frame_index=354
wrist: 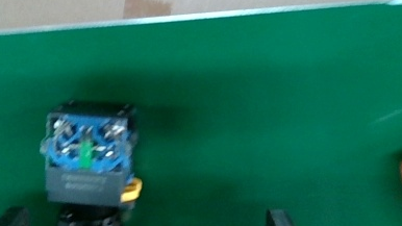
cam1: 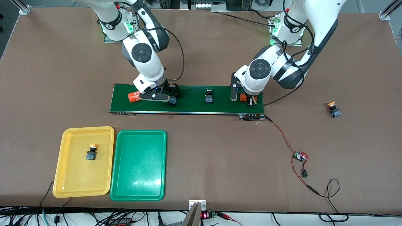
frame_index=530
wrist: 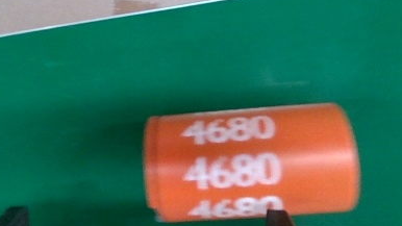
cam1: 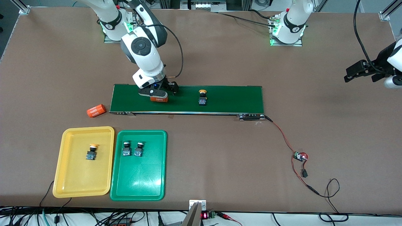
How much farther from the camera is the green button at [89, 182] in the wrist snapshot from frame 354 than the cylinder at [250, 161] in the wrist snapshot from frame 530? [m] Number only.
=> 0.03
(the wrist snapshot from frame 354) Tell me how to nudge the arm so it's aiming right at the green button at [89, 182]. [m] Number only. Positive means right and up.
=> -0.03, 0.01
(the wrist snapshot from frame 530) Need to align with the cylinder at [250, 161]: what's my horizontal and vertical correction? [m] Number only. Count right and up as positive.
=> 0.04, 0.03
